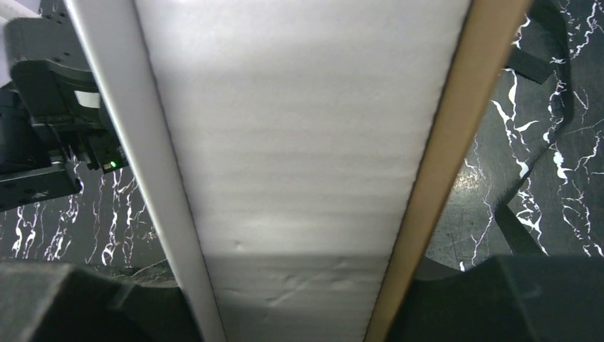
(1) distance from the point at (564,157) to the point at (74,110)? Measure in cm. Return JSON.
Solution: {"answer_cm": 44.5}
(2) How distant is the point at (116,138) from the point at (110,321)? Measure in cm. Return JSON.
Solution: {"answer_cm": 23.5}
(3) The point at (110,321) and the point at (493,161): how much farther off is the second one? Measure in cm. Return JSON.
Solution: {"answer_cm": 31.8}
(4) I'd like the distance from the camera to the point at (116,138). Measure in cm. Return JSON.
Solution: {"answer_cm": 22.8}
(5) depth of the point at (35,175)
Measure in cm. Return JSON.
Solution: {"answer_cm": 20.4}
